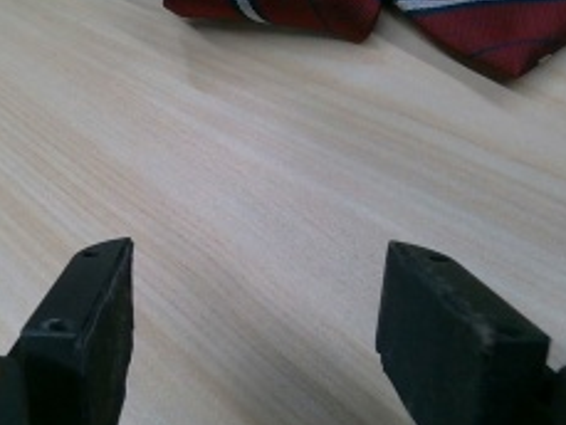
What is the depth value of point x=236, y=248?
Answer: Approximately 14.4 centimeters.
Give an estimate of the distance between point x=97, y=374 and point x=325, y=307.
Answer: I'd say 7.2 centimeters.
I wonder if point x=535, y=399 is further away from the camera than point x=441, y=213. Answer yes or no.
Answer: No
Which is closer to where the photo was taken from, point x=97, y=374 or point x=325, y=307?
Answer: It looks like point x=97, y=374 is nearer.
Estimate the true distance between point x=441, y=213 and point x=532, y=55.
Answer: Estimated: 4.9 centimeters.
Guess how far point x=522, y=238 is from the lens.
Answer: Roughly 13.9 centimeters.
I want to know how far point x=532, y=55 is from the camera.
Answer: I'd estimate 15.4 centimeters.
